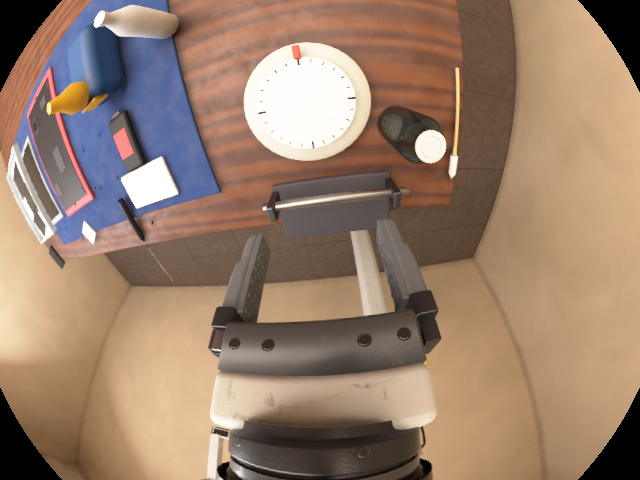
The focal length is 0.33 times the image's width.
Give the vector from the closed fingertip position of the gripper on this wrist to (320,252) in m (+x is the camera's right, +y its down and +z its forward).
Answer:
(0.003, 0.094, 1.432)

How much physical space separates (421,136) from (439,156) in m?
0.04

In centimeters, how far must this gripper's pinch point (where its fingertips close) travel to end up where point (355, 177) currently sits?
26.1

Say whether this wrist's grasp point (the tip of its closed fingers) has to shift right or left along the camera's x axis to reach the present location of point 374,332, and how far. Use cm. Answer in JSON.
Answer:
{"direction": "right", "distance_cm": 1.7}

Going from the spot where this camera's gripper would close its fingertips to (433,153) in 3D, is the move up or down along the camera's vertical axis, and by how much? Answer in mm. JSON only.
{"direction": "up", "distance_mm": 98}

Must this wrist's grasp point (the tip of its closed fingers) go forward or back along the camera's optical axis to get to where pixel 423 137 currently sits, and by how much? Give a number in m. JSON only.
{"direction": "forward", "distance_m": 0.065}

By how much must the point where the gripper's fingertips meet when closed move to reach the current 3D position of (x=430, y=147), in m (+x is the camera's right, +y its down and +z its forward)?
(0.124, -0.103, 0.071)

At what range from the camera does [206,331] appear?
1487 mm

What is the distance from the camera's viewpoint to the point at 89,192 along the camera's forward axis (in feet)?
1.06

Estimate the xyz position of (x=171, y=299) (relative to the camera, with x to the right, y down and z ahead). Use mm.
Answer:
(-1553, 622, 1784)

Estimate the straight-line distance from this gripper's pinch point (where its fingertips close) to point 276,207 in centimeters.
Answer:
20.5

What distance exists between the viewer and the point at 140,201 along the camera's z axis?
36.6cm

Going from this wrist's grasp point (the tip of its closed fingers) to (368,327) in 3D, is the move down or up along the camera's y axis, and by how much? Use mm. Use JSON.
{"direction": "down", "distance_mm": 30}

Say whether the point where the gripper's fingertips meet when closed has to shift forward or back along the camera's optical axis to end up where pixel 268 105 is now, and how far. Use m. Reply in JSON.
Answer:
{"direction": "forward", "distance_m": 0.130}

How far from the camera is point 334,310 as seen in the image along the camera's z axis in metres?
1.52

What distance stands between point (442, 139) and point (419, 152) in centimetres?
3.3

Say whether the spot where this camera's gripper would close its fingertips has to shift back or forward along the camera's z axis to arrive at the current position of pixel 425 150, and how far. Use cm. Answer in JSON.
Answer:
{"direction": "forward", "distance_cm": 7.4}

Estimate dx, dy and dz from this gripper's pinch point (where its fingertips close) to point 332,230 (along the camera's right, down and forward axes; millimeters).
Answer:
(25, -18, 308)

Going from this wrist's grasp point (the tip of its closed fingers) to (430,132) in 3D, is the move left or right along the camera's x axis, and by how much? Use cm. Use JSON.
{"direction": "right", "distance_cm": 12.1}

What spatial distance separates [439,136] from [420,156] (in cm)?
3.4
